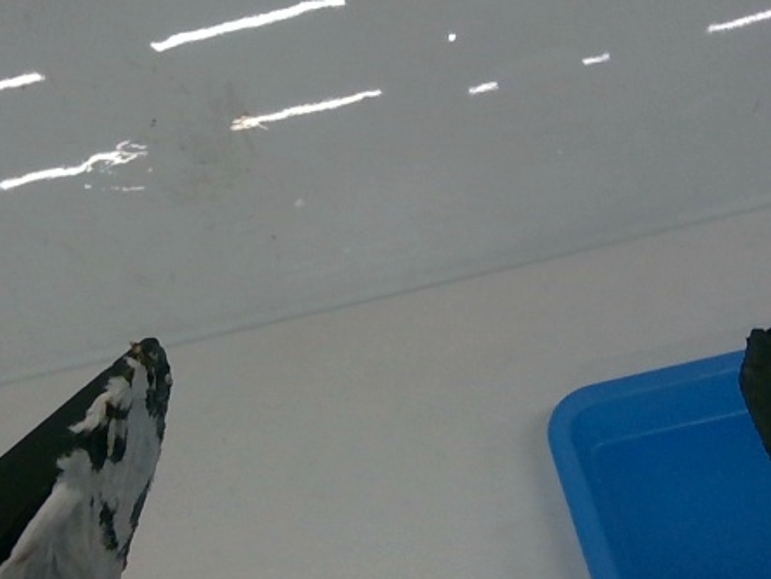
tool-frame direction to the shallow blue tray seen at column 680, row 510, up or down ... Down.
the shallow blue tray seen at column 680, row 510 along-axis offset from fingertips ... 169mm.
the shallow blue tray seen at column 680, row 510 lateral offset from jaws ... Right by 149mm.
